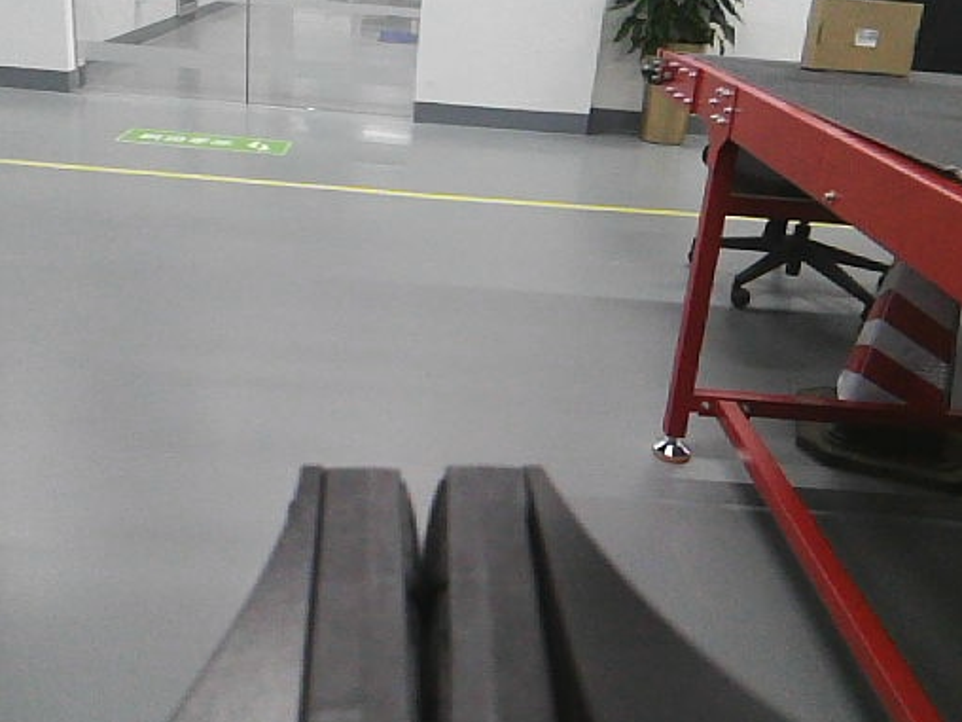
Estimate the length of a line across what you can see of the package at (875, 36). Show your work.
Real size ≈ 24.1 cm
Edge pixels: (807, 31), (915, 39)
Size in the image = √((915 − 807)² + (39 − 31)²) = 108 px
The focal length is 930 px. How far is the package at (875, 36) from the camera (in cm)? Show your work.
Depth = focal length × real size / size in the image = 930 × 24.1 / 108 = 207.5 cm
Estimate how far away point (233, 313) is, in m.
2.493
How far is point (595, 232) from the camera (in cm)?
343.4
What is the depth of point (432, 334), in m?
2.463
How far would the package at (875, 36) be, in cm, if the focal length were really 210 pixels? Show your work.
Depth = focal length × real size / size in the image = 210 × 24.1 / 108 = 46.9 cm
